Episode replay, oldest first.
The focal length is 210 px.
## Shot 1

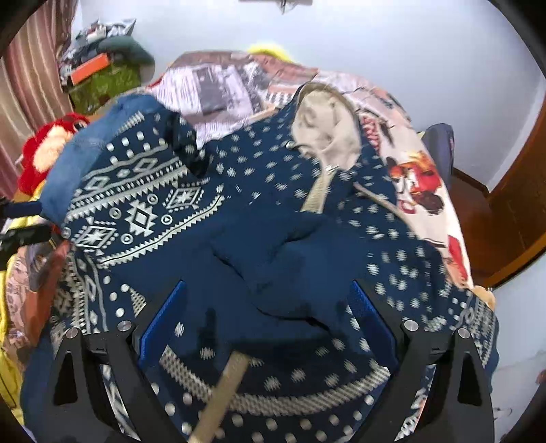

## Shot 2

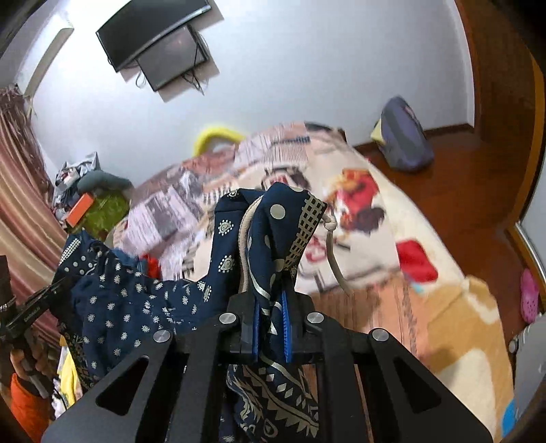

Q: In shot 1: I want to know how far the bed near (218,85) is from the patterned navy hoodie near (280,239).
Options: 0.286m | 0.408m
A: 0.408m
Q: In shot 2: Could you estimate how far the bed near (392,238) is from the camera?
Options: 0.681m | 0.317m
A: 0.317m
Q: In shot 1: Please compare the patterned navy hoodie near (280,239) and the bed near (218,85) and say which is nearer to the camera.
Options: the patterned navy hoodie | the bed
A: the patterned navy hoodie
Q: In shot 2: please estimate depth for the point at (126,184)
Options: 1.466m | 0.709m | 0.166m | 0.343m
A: 1.466m
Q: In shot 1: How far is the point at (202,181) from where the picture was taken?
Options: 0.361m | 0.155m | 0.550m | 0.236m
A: 0.236m
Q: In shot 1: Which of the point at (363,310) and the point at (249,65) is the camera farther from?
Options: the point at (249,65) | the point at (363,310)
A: the point at (249,65)
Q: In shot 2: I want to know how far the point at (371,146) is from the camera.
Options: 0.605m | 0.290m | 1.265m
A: 1.265m
